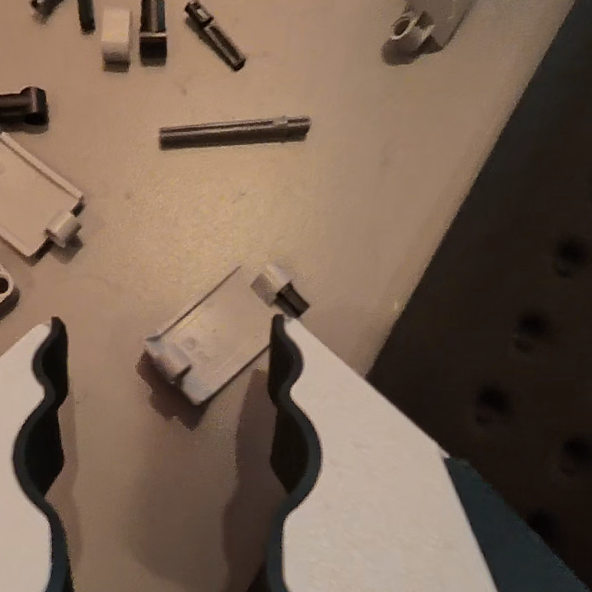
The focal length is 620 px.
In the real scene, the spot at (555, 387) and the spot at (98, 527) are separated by 12 centimeters, point to point.
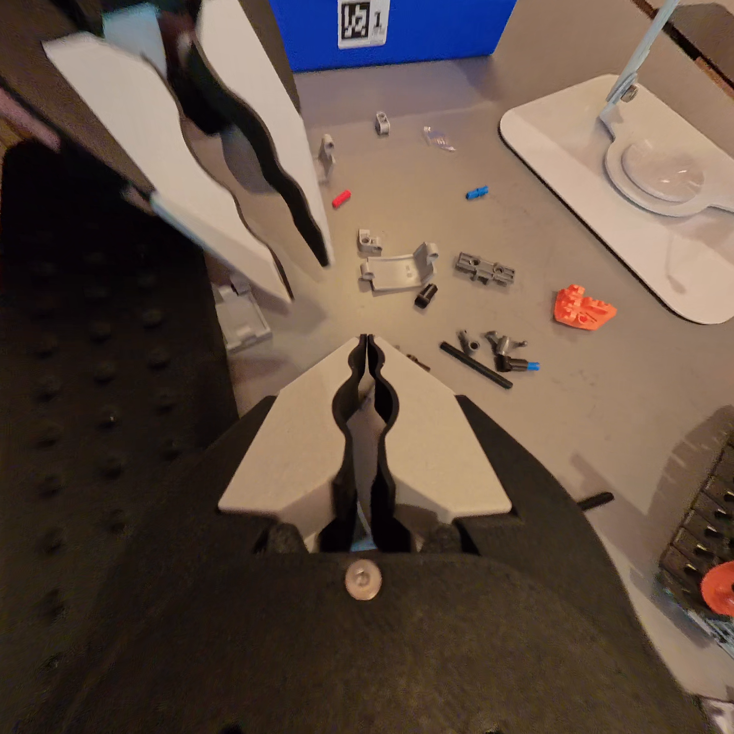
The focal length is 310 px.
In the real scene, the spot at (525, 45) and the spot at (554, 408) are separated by 36 centimeters, point to point.
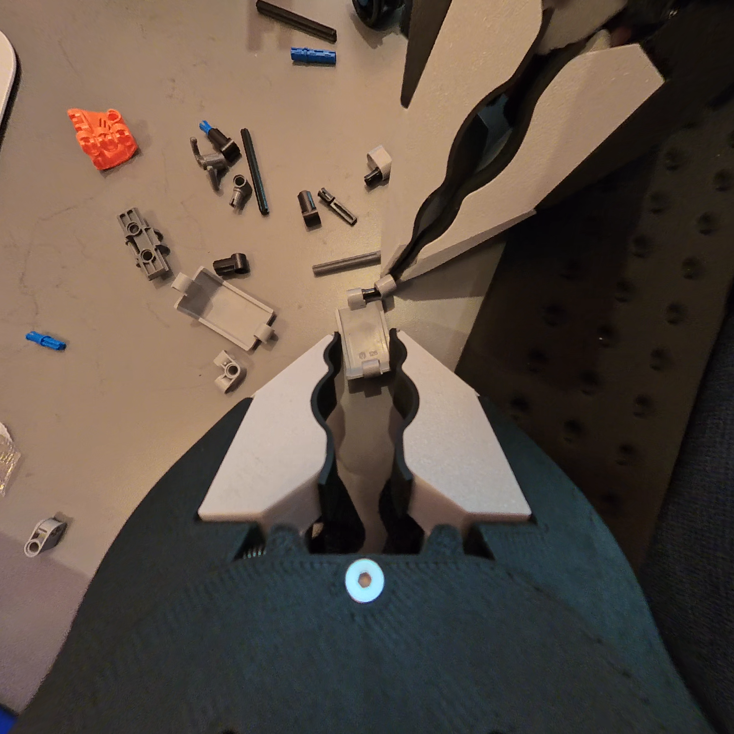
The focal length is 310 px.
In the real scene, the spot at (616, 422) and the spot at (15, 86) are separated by 35 centimeters, point to point.
